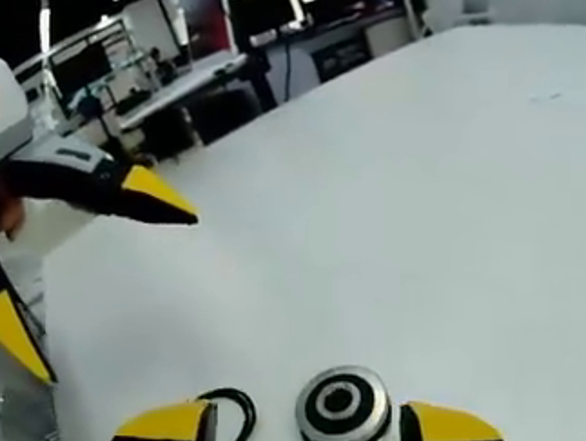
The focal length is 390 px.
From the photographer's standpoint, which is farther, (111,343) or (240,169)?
(240,169)

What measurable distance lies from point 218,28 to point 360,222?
1.809ft

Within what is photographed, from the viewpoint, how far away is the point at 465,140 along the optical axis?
357mm

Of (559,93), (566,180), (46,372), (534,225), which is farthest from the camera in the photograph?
(559,93)

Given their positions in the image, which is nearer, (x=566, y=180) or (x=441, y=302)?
(x=441, y=302)

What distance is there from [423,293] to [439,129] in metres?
0.247

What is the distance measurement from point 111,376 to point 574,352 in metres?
0.286

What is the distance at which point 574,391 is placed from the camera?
0.126 m

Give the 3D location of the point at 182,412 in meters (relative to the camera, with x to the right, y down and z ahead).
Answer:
(-0.031, 0.054, 0.095)

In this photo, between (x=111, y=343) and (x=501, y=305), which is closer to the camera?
(x=501, y=305)

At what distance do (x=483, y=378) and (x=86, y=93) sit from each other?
3.837 meters

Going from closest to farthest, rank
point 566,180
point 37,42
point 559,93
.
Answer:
1. point 566,180
2. point 559,93
3. point 37,42

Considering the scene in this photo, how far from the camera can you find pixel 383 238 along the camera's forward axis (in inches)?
10.74

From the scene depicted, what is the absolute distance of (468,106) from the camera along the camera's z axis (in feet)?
1.407

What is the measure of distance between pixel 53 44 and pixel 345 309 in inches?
208.32

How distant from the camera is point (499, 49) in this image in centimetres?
62.3

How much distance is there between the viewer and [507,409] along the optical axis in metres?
0.136

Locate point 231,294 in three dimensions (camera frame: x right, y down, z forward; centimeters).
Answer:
(-4.5, 5.5, 27.6)

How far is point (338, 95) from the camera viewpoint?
65.1 centimetres

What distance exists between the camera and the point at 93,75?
10.010ft

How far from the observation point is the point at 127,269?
0.367 meters

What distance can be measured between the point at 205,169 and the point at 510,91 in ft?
1.443

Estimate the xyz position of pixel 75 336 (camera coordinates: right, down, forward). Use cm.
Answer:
(-19.6, 10.4, 29.5)
